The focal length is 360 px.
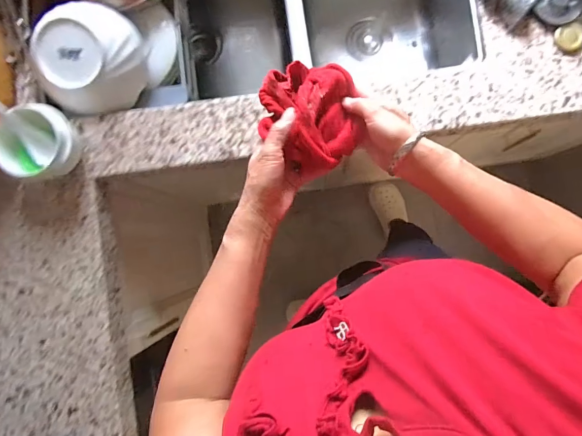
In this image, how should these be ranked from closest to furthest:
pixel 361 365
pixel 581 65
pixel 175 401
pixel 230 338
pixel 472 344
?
pixel 472 344, pixel 361 365, pixel 175 401, pixel 230 338, pixel 581 65

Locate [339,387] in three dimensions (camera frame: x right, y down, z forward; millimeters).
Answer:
(36, 123, 260)

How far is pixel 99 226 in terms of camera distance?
25.25 inches

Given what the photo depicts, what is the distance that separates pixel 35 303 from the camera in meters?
0.644

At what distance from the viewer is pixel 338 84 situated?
417 mm

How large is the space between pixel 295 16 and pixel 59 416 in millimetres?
801

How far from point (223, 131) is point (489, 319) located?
51.1cm

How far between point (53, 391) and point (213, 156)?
1.522 ft

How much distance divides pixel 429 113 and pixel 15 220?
28.42 inches

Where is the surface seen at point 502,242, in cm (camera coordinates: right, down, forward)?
(22.0, 2.5, 35.5)

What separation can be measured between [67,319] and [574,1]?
1.008 metres

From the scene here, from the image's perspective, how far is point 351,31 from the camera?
852 millimetres

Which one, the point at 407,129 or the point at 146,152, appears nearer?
the point at 407,129

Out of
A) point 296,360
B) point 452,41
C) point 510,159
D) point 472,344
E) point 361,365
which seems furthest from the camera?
point 510,159

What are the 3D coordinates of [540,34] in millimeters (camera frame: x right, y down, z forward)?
(434, -320, 589)

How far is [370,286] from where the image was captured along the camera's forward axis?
0.325 metres

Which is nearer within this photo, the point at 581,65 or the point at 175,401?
the point at 175,401

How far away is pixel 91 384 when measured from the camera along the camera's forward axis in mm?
619

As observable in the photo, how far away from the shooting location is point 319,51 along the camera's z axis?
2.751ft

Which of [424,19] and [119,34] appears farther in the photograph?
[424,19]

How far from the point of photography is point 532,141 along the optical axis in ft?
2.793

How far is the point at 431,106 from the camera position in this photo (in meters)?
0.596

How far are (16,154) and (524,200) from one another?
0.710 metres
